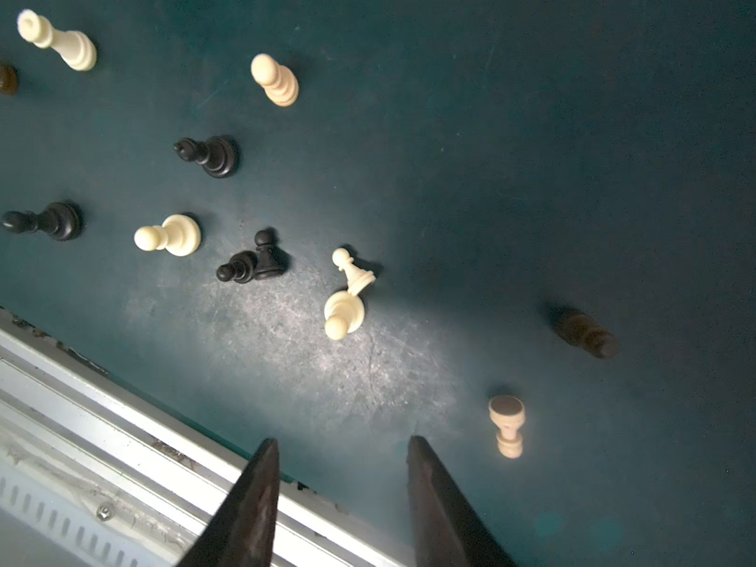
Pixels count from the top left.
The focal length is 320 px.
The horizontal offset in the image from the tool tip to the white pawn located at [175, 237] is 8.5 cm to the left.
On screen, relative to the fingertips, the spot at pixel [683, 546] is lower.
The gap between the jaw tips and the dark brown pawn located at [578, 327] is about 12.9 cm.
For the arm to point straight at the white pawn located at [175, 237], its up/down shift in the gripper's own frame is 3.1 cm up.
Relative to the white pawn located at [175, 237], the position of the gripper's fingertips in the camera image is lower.
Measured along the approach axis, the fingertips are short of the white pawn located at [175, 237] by 9.8 cm.
